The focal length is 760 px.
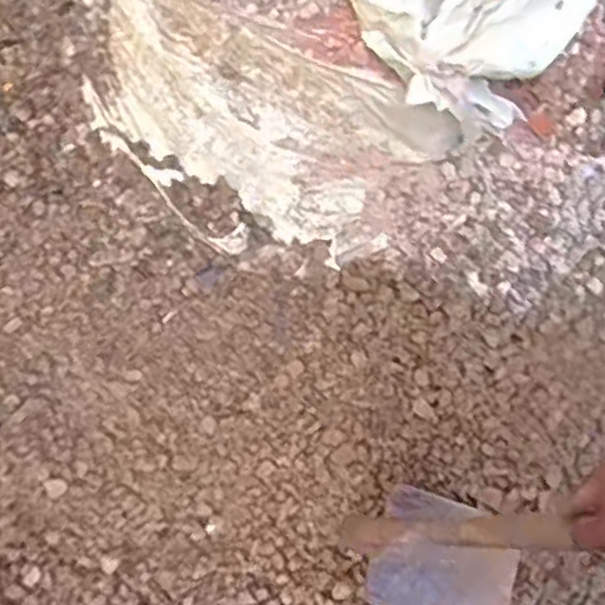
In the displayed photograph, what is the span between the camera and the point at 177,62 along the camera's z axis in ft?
4.493

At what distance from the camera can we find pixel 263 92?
1376mm

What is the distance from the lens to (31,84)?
1485 millimetres

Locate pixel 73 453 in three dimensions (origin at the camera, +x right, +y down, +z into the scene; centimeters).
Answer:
(-39.6, 25.9, 142.1)

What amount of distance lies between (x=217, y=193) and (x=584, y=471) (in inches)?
31.89

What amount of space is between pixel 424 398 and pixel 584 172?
1.650 feet

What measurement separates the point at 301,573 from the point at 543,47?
0.986 meters

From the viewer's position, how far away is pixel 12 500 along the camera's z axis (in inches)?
54.02

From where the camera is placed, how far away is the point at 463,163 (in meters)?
1.384

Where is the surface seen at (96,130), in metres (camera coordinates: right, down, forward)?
(-0.398, -0.336, 1.506)

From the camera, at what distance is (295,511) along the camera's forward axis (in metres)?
1.374

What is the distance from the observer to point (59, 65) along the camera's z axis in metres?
1.472

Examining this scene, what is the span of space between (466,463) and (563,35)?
75.5 centimetres

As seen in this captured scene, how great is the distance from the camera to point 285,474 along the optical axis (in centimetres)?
139.0

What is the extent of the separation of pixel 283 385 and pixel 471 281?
402 millimetres

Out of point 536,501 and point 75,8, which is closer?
point 536,501

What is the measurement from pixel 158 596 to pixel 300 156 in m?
0.777

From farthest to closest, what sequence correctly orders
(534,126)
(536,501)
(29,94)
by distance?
(29,94)
(534,126)
(536,501)

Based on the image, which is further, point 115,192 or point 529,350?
point 115,192

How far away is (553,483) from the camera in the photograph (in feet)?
3.896

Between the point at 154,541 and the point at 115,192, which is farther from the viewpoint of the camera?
the point at 115,192

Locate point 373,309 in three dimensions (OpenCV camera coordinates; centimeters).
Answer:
(13.1, 1.1, 140.5)

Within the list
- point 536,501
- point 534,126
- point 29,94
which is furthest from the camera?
point 29,94
